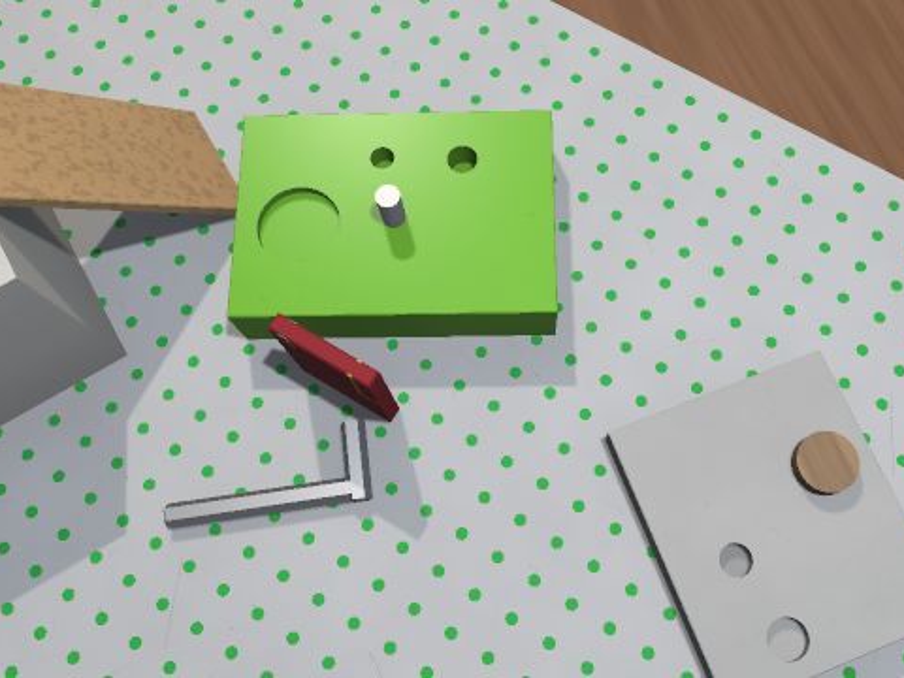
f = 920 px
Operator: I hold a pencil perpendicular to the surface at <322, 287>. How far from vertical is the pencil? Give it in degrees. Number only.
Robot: 0
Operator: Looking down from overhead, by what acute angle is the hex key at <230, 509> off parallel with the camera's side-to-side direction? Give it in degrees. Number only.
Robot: 7
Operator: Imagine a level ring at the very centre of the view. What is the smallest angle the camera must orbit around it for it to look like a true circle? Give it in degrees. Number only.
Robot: 18
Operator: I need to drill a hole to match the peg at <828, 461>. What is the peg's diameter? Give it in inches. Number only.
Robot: 1
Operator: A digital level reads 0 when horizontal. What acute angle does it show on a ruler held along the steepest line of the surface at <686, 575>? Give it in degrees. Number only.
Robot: 0
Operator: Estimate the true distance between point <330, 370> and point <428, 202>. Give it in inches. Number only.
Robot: 3
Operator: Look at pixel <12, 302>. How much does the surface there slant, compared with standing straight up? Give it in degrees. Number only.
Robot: 0
